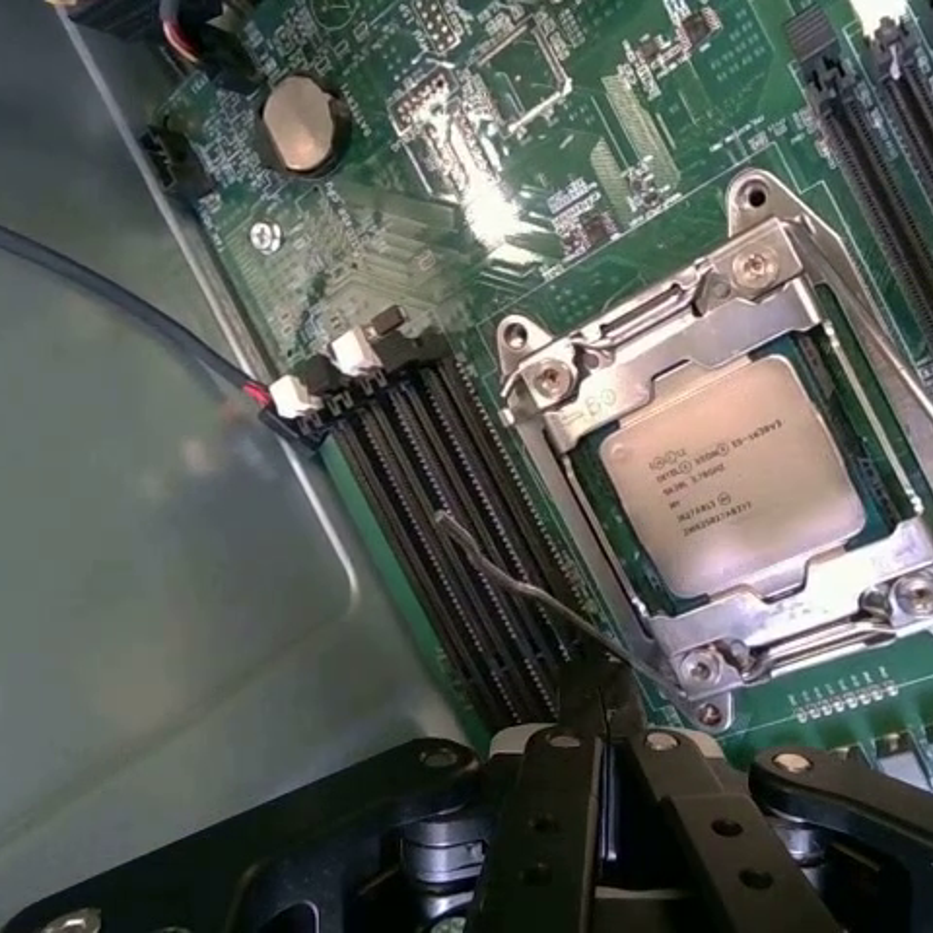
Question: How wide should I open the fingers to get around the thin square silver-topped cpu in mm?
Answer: approximately 42 mm

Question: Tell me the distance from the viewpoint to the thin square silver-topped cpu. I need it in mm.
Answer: approximately 151 mm

